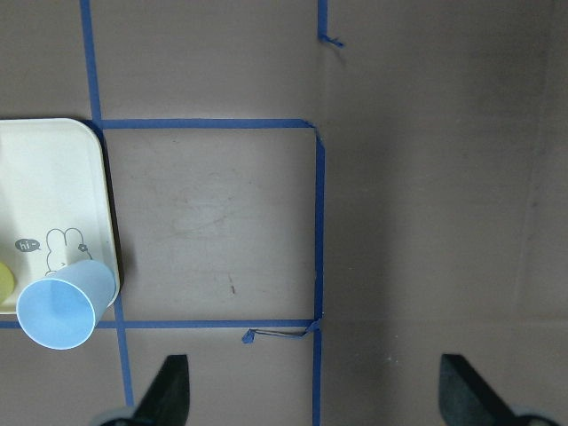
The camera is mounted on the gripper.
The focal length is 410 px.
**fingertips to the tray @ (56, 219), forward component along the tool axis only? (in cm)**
About 30.5cm.

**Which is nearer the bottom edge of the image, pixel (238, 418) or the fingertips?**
Pixel (238, 418) is closer to the bottom edge than the fingertips.

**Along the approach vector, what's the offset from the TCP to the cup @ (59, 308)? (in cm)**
It's 28.4cm.

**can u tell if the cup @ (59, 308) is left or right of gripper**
Easy: left.

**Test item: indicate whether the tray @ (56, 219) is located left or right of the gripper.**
Left, no doubt.

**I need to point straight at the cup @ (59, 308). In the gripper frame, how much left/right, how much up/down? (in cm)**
You'd move 26.4cm left and 7.9cm down.

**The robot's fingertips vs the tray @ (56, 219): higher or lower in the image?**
In the image, the robot's fingertips appear lower than the tray @ (56, 219).

